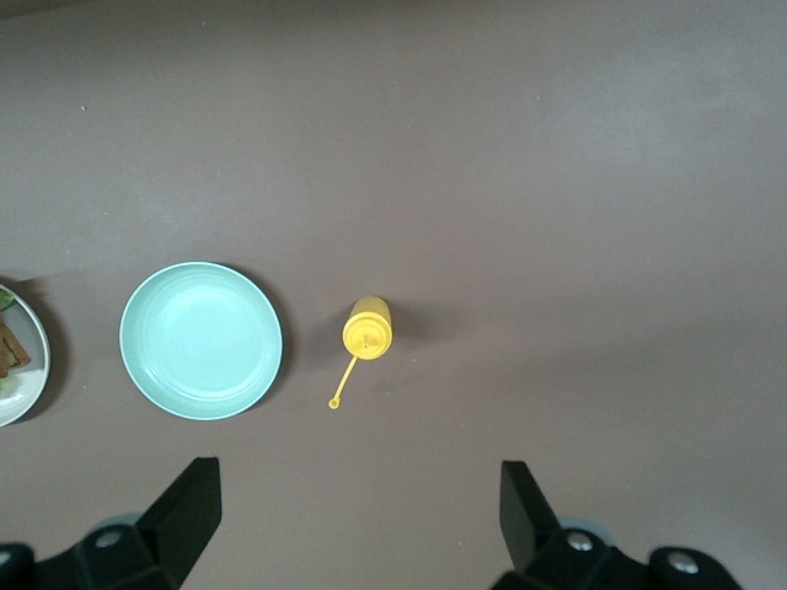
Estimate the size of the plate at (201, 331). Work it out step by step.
Real span ≈ 19.9 cm
Edges: (119, 341), (282, 341)
Span in pixels = 282 − 119 = 163 px
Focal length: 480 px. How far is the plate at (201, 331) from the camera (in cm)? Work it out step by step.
Depth = focal length × real span / span in pixels = 480 × 19.9 / 163 = 58.6 cm
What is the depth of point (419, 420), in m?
0.623
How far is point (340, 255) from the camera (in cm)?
59.2
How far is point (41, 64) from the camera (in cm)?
55.9
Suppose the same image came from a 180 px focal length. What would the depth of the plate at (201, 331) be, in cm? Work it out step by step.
Depth = focal length × real span / span in pixels = 180 × 19.9 / 163 = 22.0 cm
